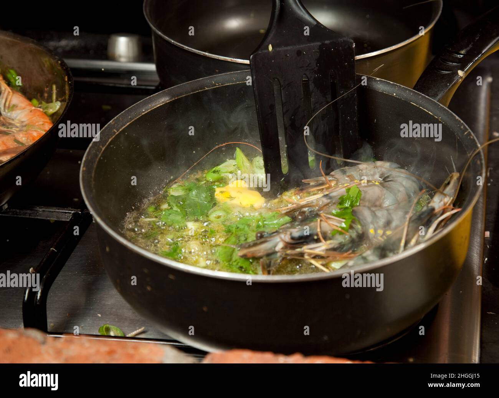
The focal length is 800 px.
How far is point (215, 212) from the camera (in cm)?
51.5
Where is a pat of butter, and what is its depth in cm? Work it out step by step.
Pixel: (239, 194)
Edge pixels: (215, 189), (264, 201)
Span in the image = √((264 - 215)² + (201 - 189)²) = 50 px
Physical span ≈ 3.4 cm
Depth = focal length × physical span / span in the image = 800 × 3.4 / 50 = 54.4 cm
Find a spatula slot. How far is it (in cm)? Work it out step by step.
Pixel: (280, 126)
Edge pixels: (275, 78), (285, 173)
Span in the image = √((285 - 275)² + (173 - 78)²) = 96 px
Physical span ≈ 6.5 cm
Depth = focal length × physical span / span in the image = 800 × 6.5 / 96 = 54.2 cm
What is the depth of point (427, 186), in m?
0.507
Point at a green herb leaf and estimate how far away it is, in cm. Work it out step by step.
Pixel: (347, 208)
Edge pixels: (334, 235), (355, 185)
Span in the image = √((355 - 334)² + (235 - 185)²) = 54 px
Physical span ≈ 3.4 cm
Depth = focal length × physical span / span in the image = 800 × 3.4 / 54 = 50.4 cm
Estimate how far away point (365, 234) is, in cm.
46.6
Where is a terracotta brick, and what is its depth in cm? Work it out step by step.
Pixel: (270, 358)
Edge pixels: (206, 357), (367, 361)
Span in the image = √((367 - 206)² + (361 - 357)²) = 161 px
Physical span ≈ 7.9 cm
Depth = focal length × physical span / span in the image = 800 × 7.9 / 161 = 39.3 cm
